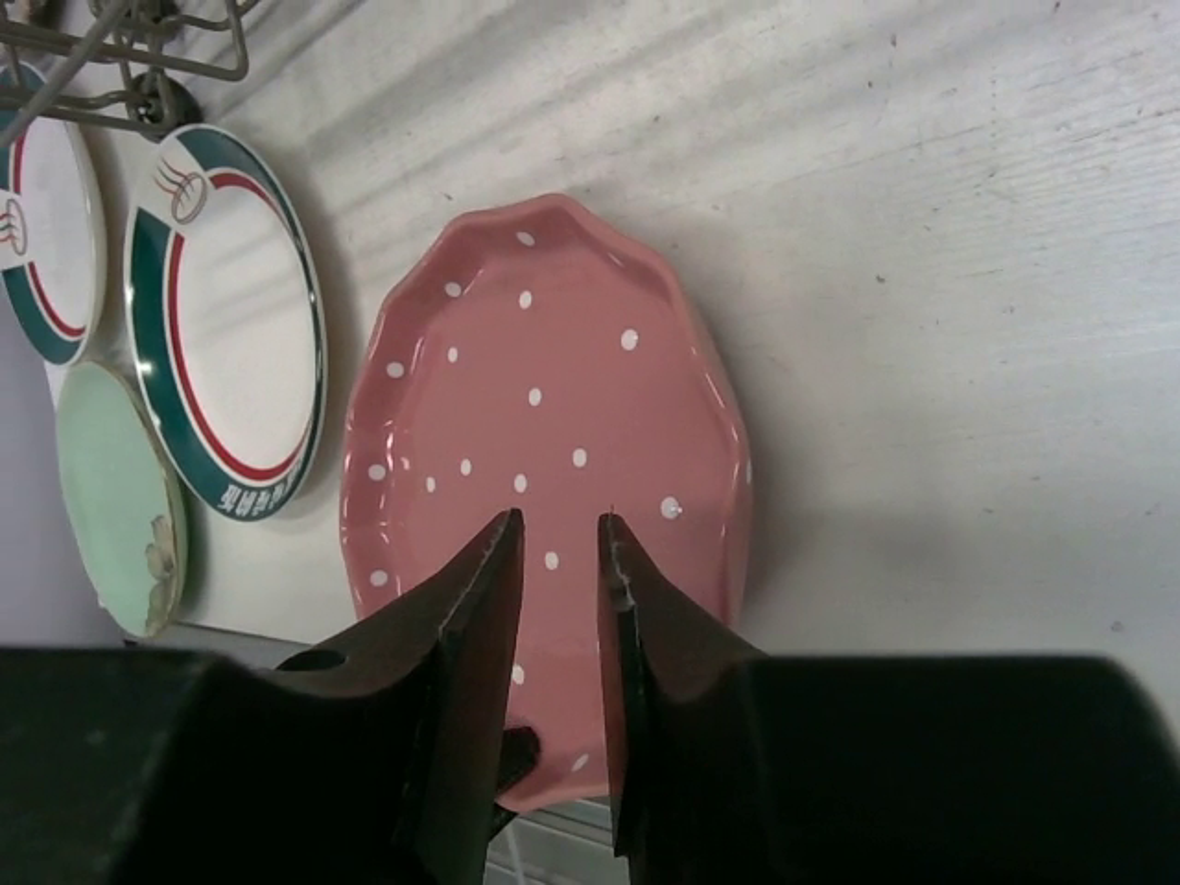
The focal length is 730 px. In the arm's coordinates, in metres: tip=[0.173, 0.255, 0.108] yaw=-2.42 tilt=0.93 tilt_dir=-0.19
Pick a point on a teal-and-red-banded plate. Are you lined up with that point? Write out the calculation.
Teal-and-red-banded plate: at (218, 275)
Spot straight below the gripper: (766, 461)
Error right in the picture ~ -0.316 m
Error up in the picture ~ 0.063 m
Picture right, in the arm's axes = (cos(yaw), sin(yaw)) = (cos(-2.42), sin(-2.42)) = (-0.751, -0.661)
Picture up, in the arm's axes = (-sin(yaw), cos(yaw)) = (0.661, -0.751)
Move = error right * picture right + error up * picture up = -0.316 * (-0.751, -0.661) + 0.063 * (0.661, -0.751) = (0.279, 0.162) m
Goal = tip + move = (0.173, 0.255) + (0.279, 0.162) = (0.452, 0.417) m
Distance to move = sqrt(0.279**2 + 0.162**2) = 0.323 m
Lined up (within 0.02 m)? 0.323 >= 0.02, so no
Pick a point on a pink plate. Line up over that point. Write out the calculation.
Pink plate: at (542, 377)
Spot straight below the gripper: (766, 461)
Error right in the picture ~ -0.075 m
Error up in the picture ~ 0.022 m
Picture right, in the arm's axes = (cos(yaw), sin(yaw)) = (cos(-2.42), sin(-2.42)) = (-0.751, -0.661)
Picture up, in the arm's axes = (-sin(yaw), cos(yaw)) = (0.661, -0.751)
Move = error right * picture right + error up * picture up = -0.075 * (-0.751, -0.661) + 0.022 * (0.661, -0.751) = (0.071, 0.033) m
Goal = tip + move = (0.173, 0.255) + (0.071, 0.033) = (0.244, 0.288) m
Distance to move = sqrt(0.071**2 + 0.033**2) = 0.078 m
Lined up already (within 0.02 m)? 0.078 >= 0.02, so no
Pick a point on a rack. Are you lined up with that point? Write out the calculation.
Rack: at (129, 35)
Spot straight below the gripper: (766, 461)
Error right in the picture ~ -0.321 m
Error up in the picture ~ 0.174 m
Picture right, in the arm's axes = (cos(yaw), sin(yaw)) = (cos(-2.42), sin(-2.42)) = (-0.751, -0.661)
Picture up, in the arm's axes = (-sin(yaw), cos(yaw)) = (0.661, -0.751)
Move = error right * picture right + error up * picture up = -0.321 * (-0.751, -0.661) + 0.174 * (0.661, -0.751) = (0.356, 0.082) m
Goal = tip + move = (0.173, 0.255) + (0.356, 0.082) = (0.529, 0.337) m
Distance to move = sqrt(0.356**2 + 0.082**2) = 0.365 m
Lined up (within 0.02 m)? 0.365 >= 0.02, so no
